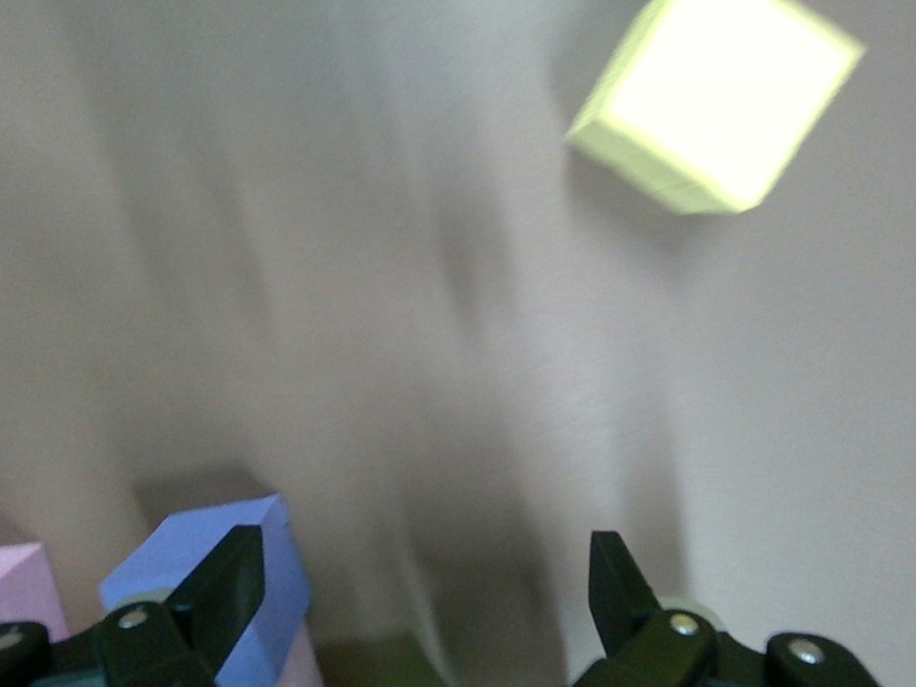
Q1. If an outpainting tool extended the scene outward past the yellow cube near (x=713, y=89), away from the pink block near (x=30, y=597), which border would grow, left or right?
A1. right

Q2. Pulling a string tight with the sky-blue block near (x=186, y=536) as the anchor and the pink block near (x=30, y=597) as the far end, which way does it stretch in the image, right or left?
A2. left

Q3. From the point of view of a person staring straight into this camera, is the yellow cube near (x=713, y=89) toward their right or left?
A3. left

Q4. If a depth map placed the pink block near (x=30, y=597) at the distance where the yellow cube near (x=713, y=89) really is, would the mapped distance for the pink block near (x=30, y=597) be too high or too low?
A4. too low

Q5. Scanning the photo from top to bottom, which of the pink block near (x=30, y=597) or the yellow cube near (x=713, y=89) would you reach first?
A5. the yellow cube

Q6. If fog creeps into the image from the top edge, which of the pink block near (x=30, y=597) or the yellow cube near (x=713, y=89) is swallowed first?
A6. the yellow cube

